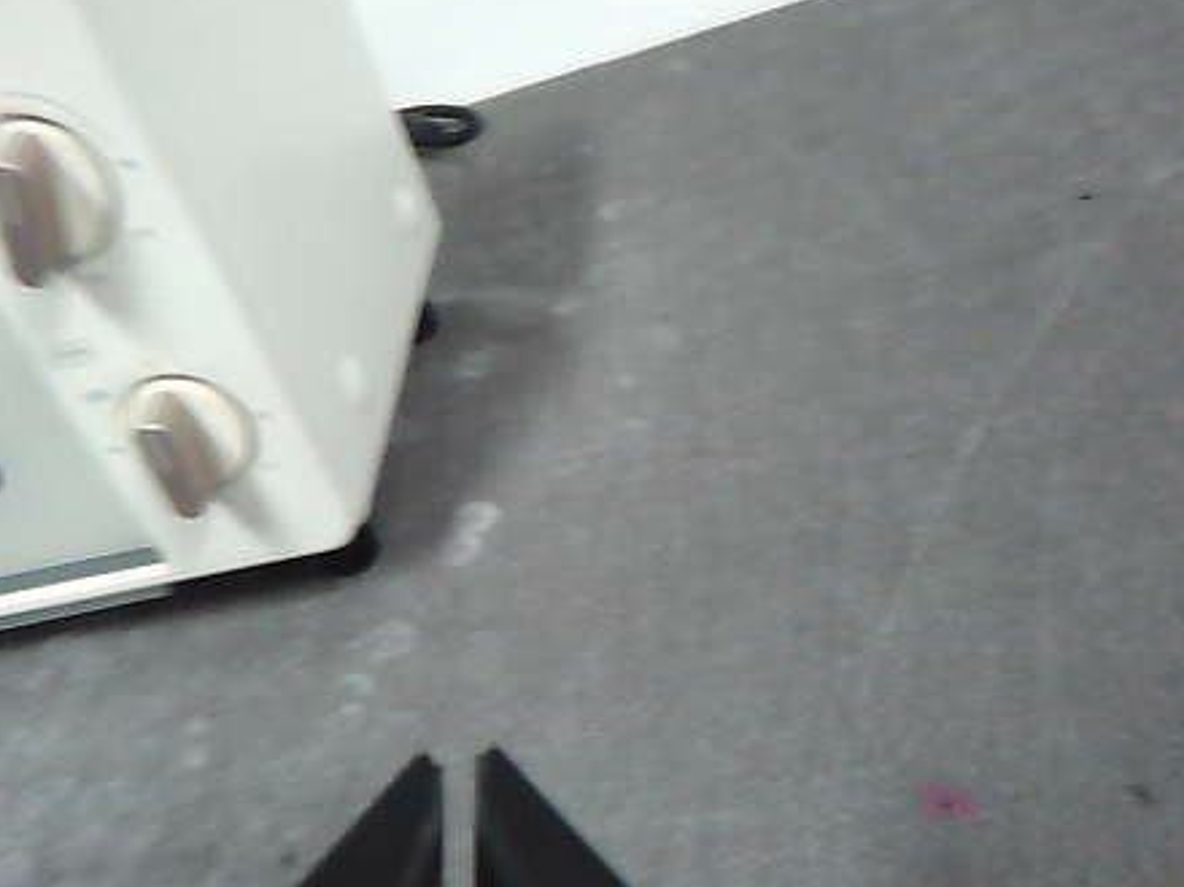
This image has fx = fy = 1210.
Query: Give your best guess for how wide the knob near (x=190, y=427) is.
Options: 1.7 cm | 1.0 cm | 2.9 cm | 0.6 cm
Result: 2.9 cm
